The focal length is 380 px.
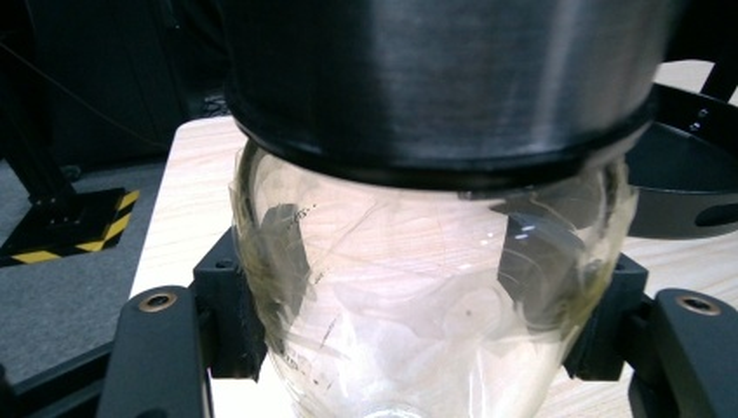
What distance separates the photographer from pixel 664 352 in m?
0.063

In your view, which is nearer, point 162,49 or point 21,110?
point 21,110

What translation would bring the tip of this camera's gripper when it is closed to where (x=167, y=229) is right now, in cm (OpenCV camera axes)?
(-16.6, 0.8, 17.9)

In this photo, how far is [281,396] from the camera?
185 millimetres

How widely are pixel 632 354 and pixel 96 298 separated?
1.308 m

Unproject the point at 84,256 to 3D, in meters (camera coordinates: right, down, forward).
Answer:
(-0.908, 0.151, 1.195)

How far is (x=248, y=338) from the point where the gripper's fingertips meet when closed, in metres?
0.053

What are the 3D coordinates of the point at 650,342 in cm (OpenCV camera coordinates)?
(5.2, 2.5, 7.0)

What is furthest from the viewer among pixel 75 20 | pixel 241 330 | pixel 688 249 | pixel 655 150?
pixel 75 20

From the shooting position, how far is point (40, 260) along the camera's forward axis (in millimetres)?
1188

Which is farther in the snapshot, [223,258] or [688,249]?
[688,249]

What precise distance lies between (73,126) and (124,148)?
0.184m

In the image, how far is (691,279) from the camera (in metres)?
0.240

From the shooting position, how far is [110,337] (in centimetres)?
96.2

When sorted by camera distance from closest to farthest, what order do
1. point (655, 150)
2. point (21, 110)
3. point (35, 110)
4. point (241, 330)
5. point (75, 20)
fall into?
point (241, 330) → point (655, 150) → point (21, 110) → point (75, 20) → point (35, 110)

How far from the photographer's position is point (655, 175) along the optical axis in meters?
0.340

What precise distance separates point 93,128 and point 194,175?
150.0 cm

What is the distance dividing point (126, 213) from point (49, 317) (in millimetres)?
459

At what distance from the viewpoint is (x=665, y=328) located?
6.4 cm

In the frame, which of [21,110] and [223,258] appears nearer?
[223,258]

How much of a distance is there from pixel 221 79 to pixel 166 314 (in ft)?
7.680

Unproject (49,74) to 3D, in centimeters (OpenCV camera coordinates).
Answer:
(-115.7, -49.1, 135.7)

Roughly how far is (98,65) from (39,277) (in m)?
0.773

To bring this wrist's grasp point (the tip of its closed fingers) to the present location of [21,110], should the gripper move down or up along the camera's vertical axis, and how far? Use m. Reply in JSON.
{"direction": "up", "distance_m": 0.312}

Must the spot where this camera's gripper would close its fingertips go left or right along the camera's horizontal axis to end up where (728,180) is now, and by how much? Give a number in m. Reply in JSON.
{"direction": "right", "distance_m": 0.305}

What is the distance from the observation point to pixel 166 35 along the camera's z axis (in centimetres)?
136.3

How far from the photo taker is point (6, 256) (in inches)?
46.56
